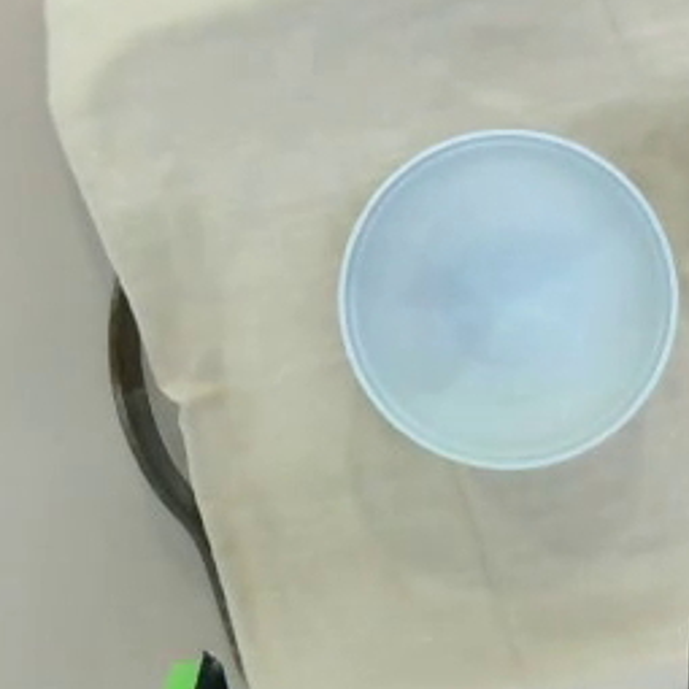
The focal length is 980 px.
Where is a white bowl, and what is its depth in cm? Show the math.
Location: (509, 295)
Edge pixels: (432, 149), (582, 448)
Span in pixels = sqrt((582 - 432)**2 + (448 - 149)**2) = 335 px
Actual span ~ 11.9 cm
Depth = focal length * actual span / span in pixels = 980 * 11.9 / 335 = 34.8 cm
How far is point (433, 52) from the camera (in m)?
0.356
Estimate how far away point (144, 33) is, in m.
0.351
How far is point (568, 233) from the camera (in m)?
0.346
